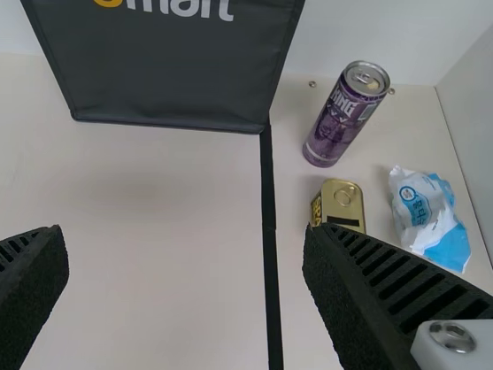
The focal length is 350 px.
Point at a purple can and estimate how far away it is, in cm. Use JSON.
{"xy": [345, 115], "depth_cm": 41.9}
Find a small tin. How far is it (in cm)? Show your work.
Position in the image: (340, 204)
Endpoints: (312, 201), (362, 207)
Apparent size = √((362 - 312)² + (207 - 201)²) = 50 px
Real size ≈ 6.4 cm
Distance from the camera = focal length × real size / apparent size = 350 × 6.4 / 50 = 44.8 cm
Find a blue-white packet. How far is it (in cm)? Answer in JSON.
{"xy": [429, 216], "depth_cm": 43.6}
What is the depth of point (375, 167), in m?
0.533
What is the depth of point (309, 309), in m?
0.431
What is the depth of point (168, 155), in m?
0.512
